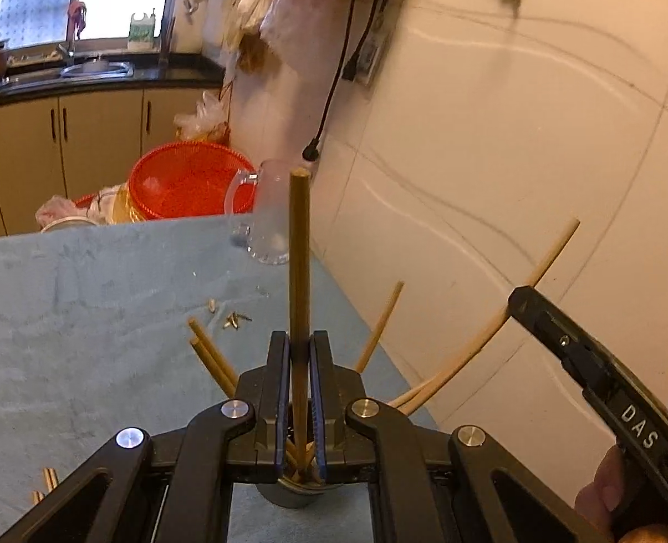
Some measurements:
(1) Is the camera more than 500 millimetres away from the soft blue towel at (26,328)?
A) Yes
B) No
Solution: B)
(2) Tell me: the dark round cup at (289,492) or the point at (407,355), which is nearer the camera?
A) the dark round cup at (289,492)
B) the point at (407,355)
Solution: A)
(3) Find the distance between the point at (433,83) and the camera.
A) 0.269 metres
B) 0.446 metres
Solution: B)
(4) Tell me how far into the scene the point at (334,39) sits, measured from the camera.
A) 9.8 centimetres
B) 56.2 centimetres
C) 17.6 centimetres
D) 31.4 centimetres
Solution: B)
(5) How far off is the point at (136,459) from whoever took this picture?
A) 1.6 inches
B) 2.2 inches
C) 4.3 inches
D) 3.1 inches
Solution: B)
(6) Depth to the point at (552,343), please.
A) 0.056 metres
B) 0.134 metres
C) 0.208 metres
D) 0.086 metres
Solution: B)
